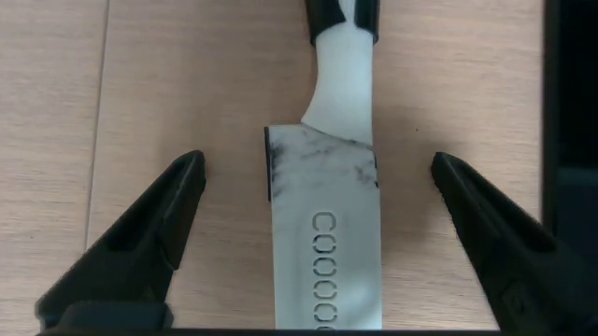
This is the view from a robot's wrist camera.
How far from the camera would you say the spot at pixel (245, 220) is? Its depth is about 0.140 meters.
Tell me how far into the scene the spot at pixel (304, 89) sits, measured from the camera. 0.143 meters from the camera.
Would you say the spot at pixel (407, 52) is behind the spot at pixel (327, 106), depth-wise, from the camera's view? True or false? true
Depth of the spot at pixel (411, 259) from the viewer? It's roughly 0.137 meters from the lens.
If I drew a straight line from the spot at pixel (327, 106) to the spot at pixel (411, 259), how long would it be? Straight line: 0.079 meters.
